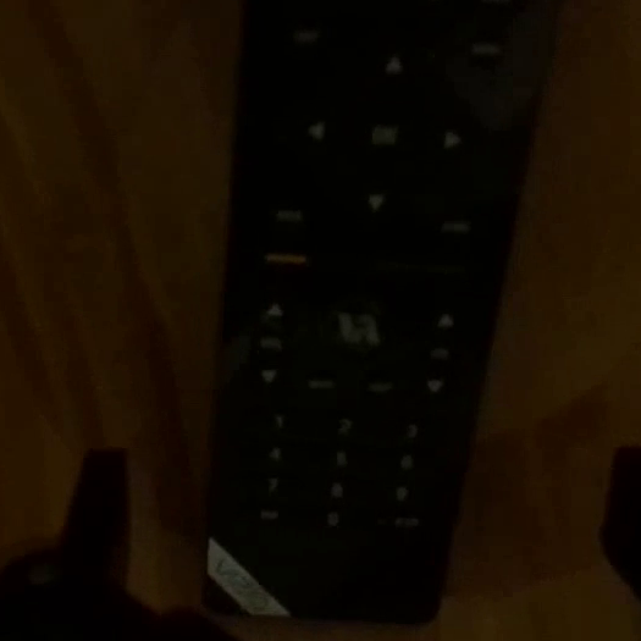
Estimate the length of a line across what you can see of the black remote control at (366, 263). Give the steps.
True size ~ 5.7 cm
Endpoints: (225, 250), (505, 277)
Apparent size = sqrt((505 - 225)**2 + (277 - 250)**2) = 281 px
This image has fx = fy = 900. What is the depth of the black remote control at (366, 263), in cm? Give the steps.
Distance = focal length * true size / apparent size = 900 * 5.7 / 281 = 18.3 cm
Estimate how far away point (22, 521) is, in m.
0.221
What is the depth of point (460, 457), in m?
0.203
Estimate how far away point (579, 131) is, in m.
0.188
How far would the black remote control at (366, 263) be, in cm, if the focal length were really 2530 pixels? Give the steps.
Distance = focal length * true size / apparent size = 2530 * 5.7 / 281 = 51.3 cm
